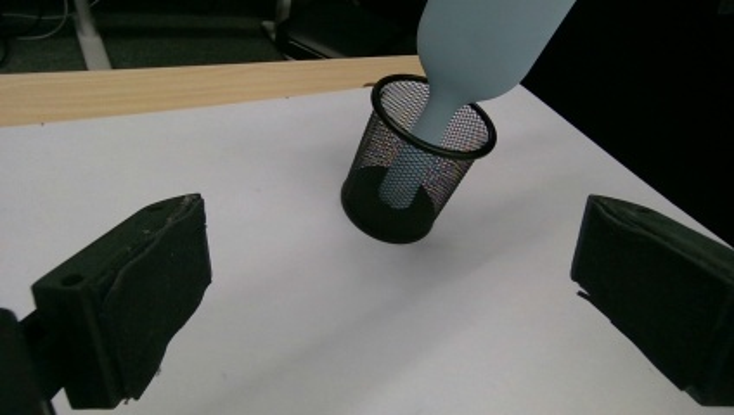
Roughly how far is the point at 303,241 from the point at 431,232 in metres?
0.111

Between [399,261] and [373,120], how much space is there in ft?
0.354

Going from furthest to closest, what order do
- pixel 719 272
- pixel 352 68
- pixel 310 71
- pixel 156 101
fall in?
pixel 352 68 → pixel 310 71 → pixel 156 101 → pixel 719 272

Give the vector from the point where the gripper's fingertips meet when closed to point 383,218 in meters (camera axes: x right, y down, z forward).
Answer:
(0.003, 0.006, 0.171)

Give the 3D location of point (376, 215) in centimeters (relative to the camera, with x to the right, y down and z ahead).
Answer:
(0.7, 0.6, 28.2)

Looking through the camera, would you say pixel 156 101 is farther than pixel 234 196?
Yes

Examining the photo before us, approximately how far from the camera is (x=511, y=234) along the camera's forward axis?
34.7 centimetres

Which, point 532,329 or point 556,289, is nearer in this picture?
point 532,329

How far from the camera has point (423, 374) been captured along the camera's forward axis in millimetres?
233

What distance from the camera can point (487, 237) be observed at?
1.098ft

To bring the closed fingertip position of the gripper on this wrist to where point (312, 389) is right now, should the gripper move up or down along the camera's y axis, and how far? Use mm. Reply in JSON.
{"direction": "down", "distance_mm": 100}

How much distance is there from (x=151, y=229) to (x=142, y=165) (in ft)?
0.792

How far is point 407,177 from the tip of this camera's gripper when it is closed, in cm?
13.8

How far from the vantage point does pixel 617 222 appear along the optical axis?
78 mm

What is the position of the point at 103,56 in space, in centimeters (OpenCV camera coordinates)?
(-90.5, -52.0, 127.7)

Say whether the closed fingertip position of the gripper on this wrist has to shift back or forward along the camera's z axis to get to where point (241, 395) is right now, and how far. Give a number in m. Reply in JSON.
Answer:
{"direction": "forward", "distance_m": 0.085}

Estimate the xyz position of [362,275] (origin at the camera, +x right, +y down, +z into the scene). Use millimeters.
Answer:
(-3, 49, 269)

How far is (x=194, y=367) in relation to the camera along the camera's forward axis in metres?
0.199

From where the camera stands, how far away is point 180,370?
0.642 ft

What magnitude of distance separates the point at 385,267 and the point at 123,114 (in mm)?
267

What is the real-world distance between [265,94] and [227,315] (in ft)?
0.886

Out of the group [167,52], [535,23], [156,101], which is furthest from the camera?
[167,52]

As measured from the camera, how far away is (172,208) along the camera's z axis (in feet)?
0.263

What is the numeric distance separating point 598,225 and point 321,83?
42.2 centimetres

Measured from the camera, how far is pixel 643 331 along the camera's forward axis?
7.4 centimetres

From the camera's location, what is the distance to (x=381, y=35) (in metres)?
1.057

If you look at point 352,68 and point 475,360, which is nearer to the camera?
point 475,360
